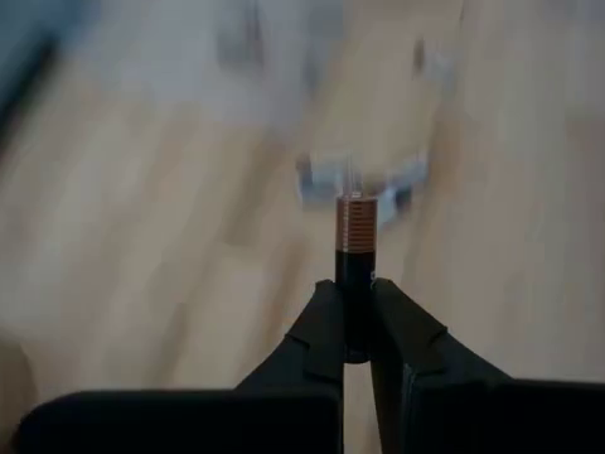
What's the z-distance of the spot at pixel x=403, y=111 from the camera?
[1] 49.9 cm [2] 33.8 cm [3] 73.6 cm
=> 2
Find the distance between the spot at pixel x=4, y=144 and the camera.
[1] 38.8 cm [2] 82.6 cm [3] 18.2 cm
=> 1
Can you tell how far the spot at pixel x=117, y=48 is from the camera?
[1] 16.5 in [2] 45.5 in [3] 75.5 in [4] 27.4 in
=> 1
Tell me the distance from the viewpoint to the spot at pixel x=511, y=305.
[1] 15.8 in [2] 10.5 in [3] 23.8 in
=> 2
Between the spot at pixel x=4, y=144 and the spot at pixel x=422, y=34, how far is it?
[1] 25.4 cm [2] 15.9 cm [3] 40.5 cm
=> 3
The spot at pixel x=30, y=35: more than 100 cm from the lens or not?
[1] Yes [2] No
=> 2
